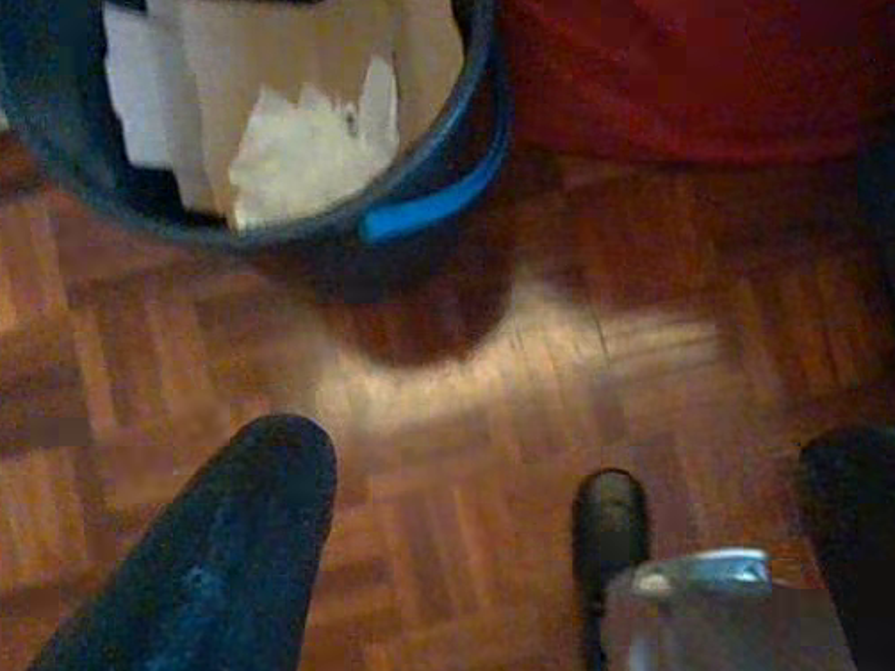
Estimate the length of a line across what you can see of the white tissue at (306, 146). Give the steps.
Actual size ~ 12.6 cm
Opposite edges: (231, 167), (398, 121)
Size in the image = sqrt((398 - 231)**2 + (167 - 121)**2) = 173 px
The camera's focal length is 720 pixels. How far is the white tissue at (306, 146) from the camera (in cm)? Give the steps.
Distance from the camera = focal length * actual size / size in the image = 720 * 12.6 / 173 = 52.4 cm
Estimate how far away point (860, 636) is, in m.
0.088
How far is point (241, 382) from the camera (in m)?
0.648
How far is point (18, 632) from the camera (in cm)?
64.2
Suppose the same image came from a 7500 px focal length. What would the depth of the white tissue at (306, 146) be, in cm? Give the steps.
Distance from the camera = focal length * actual size / size in the image = 7500 * 12.6 / 173 = 546.2 cm
